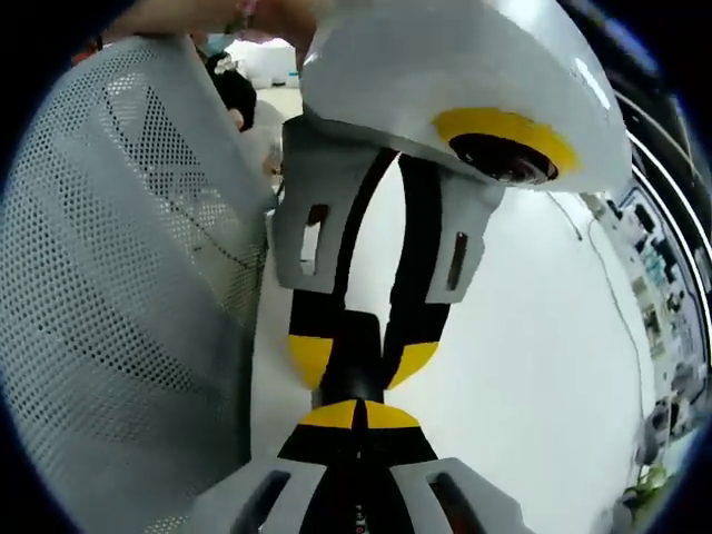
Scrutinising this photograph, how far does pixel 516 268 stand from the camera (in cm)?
23.8

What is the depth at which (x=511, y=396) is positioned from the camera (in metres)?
0.155

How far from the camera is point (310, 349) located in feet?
0.364

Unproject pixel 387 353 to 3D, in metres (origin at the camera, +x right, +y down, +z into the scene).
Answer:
(0.019, 0.040, 0.133)

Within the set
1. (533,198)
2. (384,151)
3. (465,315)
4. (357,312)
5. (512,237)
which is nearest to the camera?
(384,151)

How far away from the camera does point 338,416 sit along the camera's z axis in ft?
0.284

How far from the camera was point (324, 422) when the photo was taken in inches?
3.23

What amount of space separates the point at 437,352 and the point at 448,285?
8.2cm

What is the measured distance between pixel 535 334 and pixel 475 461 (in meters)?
0.148

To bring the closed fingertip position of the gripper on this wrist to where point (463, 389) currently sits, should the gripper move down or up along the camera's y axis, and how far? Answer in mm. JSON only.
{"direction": "down", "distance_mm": 25}

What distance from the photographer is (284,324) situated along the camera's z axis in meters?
0.156

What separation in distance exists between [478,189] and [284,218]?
77 millimetres

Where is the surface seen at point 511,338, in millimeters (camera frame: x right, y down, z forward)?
(149, 51, 186)

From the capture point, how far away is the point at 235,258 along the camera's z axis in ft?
0.555

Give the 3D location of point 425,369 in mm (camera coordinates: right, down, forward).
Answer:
(50, 62, 158)

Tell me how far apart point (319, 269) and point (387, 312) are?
0.096 meters

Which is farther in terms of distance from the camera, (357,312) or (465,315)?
(465,315)

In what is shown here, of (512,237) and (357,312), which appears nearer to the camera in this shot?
(357,312)

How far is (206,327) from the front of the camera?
133mm

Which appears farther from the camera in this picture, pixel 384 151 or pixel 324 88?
pixel 384 151

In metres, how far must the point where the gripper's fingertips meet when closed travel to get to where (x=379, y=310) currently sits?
0.060

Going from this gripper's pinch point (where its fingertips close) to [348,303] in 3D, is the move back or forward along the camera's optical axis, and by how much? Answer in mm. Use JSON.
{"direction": "forward", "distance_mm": 46}

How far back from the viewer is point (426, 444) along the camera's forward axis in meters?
0.064

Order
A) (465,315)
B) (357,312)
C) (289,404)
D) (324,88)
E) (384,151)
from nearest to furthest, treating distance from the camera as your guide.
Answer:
(324,88) → (384,151) → (289,404) → (357,312) → (465,315)

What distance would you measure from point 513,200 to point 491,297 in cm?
25.9

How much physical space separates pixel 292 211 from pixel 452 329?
0.155 m

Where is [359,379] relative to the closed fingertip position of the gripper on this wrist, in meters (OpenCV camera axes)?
(-0.009, 0.000, 0.003)
